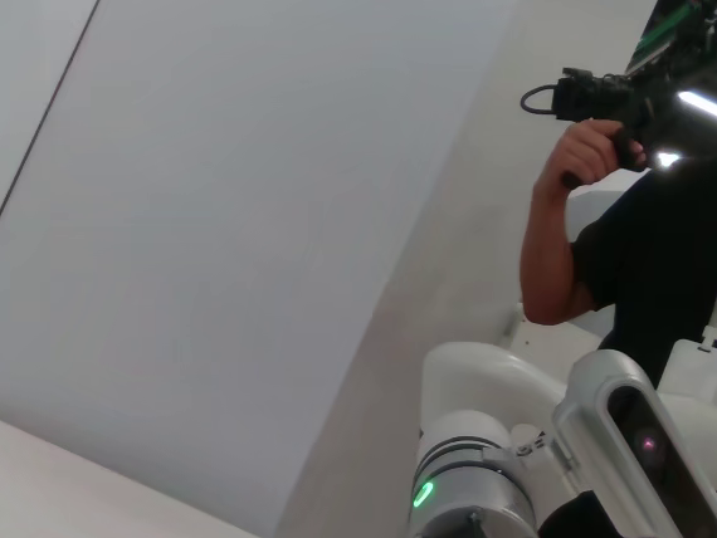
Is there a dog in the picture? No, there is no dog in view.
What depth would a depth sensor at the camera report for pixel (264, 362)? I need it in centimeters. about 77.9cm
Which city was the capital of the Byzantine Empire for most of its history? Constantinople was the capital of the Byzantine Empire for most of its history.
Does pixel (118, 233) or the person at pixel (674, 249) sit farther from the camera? the person at pixel (674, 249)
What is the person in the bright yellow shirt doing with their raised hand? The shirt is black; they're gripping a handle.
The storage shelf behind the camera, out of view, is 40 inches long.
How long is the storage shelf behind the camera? 40 inches
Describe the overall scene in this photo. The view is tilted, with a large plain pale surface filling much of the left side. On the right, a person in a black short-sleeved top grips a handle attached to dark equipment. Below them are white and silver robot parts, one with a glowing green light.
